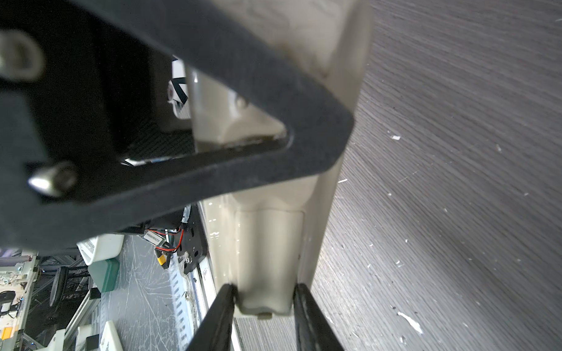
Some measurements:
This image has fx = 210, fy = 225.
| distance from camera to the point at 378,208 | 18.5 cm. |
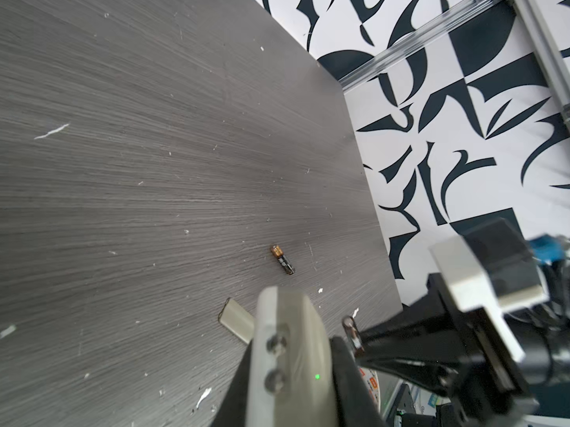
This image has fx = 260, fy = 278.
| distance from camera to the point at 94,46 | 21.8 cm. |
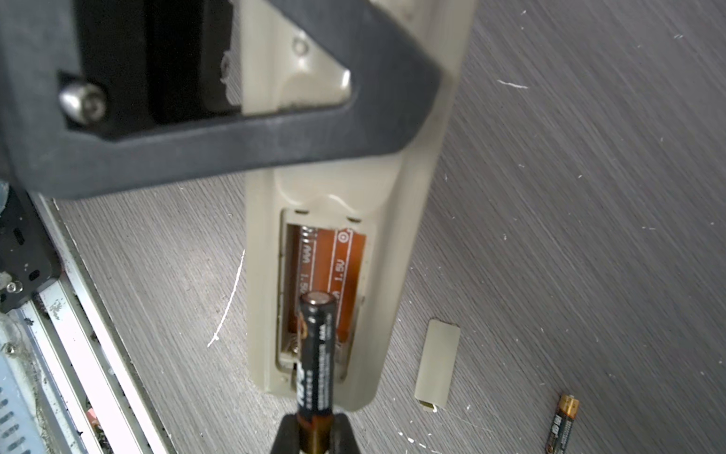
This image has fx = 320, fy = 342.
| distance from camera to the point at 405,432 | 23.6 cm. |
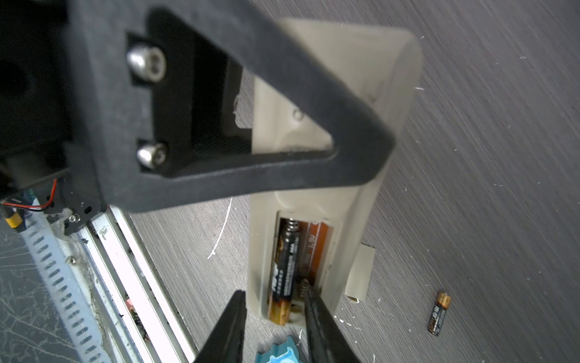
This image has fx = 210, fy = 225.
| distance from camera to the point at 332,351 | 6.4 cm. |
